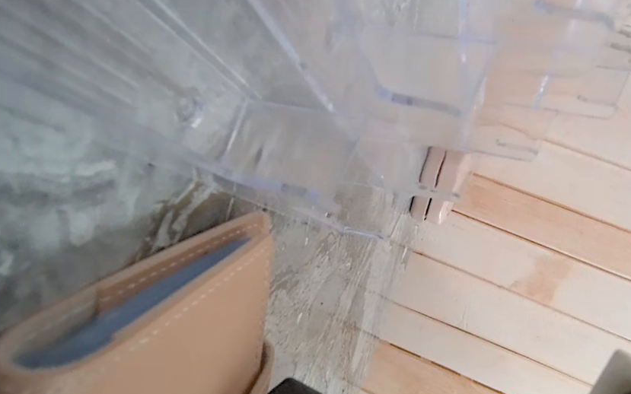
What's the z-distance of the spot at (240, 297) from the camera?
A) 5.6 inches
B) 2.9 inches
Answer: A
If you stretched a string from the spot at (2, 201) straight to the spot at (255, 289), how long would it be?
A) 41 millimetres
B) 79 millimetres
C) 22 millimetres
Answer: B
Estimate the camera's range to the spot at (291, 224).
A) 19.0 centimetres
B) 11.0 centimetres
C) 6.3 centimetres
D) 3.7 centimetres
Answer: A
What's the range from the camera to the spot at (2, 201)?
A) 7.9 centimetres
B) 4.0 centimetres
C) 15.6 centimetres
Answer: A
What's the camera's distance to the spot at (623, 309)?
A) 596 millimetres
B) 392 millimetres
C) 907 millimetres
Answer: A
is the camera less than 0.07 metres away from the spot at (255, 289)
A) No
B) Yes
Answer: A
